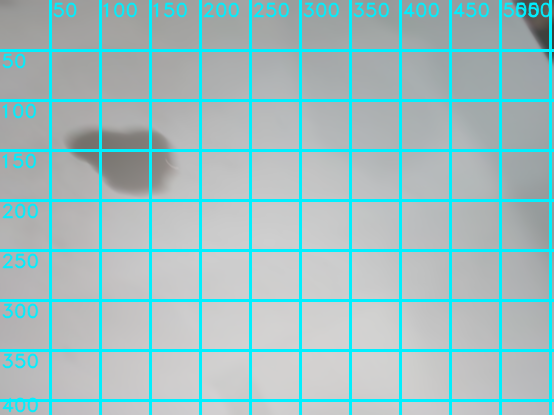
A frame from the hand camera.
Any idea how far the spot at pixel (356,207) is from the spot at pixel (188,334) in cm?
Around 11.3 centimeters
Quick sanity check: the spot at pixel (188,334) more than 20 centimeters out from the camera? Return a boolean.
True
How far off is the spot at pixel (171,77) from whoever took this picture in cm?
Around 32.3 centimeters
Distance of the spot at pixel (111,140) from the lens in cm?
Around 30.0 centimeters
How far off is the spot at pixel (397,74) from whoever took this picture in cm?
Around 33.3 centimeters
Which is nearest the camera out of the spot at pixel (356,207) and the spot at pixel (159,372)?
The spot at pixel (159,372)
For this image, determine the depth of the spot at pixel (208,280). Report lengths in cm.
Around 26.8 centimeters
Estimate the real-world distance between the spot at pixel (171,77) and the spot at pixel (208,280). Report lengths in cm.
Around 13.2 centimeters
